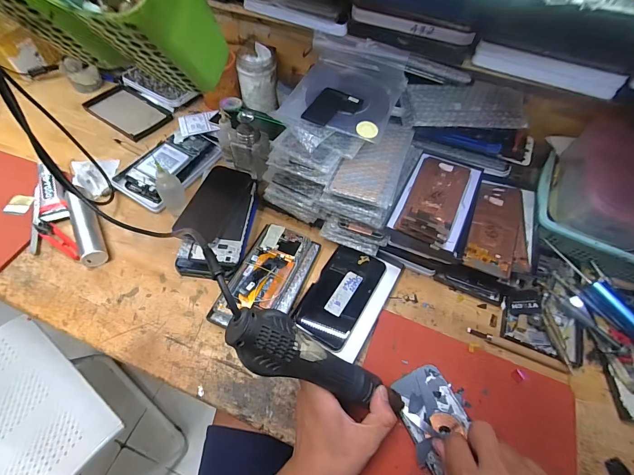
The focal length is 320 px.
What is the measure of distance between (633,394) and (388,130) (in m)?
0.451

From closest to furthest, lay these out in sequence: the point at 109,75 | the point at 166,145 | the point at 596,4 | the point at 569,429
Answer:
the point at 596,4 → the point at 569,429 → the point at 166,145 → the point at 109,75

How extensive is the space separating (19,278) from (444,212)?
61.2 cm

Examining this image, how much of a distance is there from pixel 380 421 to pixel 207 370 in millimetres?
221

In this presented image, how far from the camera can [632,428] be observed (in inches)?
14.27

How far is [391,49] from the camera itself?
45.7 cm

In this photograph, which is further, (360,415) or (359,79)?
(359,79)

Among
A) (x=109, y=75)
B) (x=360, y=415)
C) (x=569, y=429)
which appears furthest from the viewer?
(x=109, y=75)

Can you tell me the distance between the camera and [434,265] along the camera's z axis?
0.484 m

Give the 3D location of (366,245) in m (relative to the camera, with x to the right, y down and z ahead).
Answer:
(0.073, 0.012, 0.479)

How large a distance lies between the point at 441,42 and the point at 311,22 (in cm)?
18.9

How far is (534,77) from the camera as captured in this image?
16.81 inches

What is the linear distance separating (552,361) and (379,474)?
25.1 cm

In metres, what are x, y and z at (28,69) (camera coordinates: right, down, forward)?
(-0.628, -0.367, 0.698)

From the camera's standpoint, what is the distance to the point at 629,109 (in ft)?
1.506

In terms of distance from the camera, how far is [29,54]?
27.30 inches

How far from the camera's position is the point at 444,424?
367mm

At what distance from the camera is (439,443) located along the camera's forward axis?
0.319 meters

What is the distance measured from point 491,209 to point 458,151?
0.112 meters

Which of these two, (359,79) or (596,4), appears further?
(359,79)

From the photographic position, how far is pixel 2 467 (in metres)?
0.564

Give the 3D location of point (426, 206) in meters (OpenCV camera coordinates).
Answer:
(0.156, -0.044, 0.455)

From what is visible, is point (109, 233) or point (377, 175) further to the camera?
point (109, 233)
